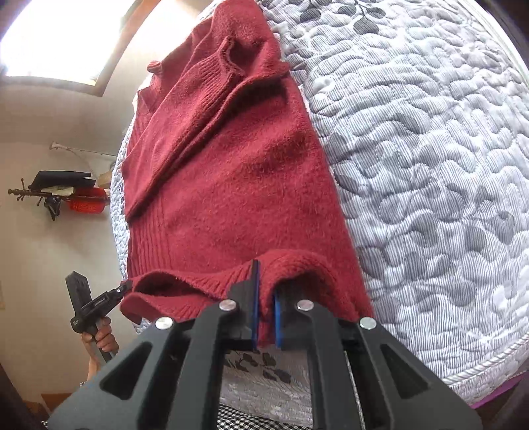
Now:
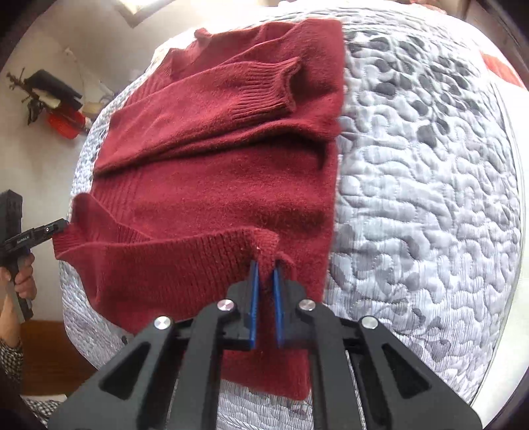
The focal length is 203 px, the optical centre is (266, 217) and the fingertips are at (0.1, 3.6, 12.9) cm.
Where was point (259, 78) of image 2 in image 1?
[210, 69]
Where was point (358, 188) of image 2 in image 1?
[326, 99]
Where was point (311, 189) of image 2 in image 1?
[284, 120]
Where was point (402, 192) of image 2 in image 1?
[366, 80]
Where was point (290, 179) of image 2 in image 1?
[267, 125]
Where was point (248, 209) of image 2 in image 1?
[245, 167]
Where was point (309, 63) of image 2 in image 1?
[237, 35]
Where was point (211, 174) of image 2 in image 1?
[210, 159]
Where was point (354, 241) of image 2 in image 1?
[346, 143]
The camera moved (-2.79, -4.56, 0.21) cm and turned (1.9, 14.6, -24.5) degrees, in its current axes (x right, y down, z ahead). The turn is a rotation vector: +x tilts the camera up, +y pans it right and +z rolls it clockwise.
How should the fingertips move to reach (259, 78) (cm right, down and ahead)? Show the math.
In image 1: (210, 69)
Lens distortion: too large to triangulate
Estimated depth ≈ 18.5 cm
Right of the camera ≈ -0.8 cm
Down from the camera ≈ -15.3 cm
From the fingertips = (right, down, depth) - fingertips = (-0.8, -15.3, 18.5) - (0.1, 3.6, 12.9) = (-0.9, -18.9, 5.6) cm
Between the fingers? no
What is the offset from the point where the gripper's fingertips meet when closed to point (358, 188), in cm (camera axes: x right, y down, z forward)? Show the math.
In image 1: (326, 99)
Lens distortion: too large to triangulate
Estimated depth ≈ 14.9 cm
Right of the camera ≈ 7.3 cm
Down from the camera ≈ -2.3 cm
From the fingertips = (right, down, depth) - fingertips = (7.3, -2.3, 14.9) - (0.1, 3.6, 12.9) = (7.2, -5.9, 2.0) cm
Between the fingers? no
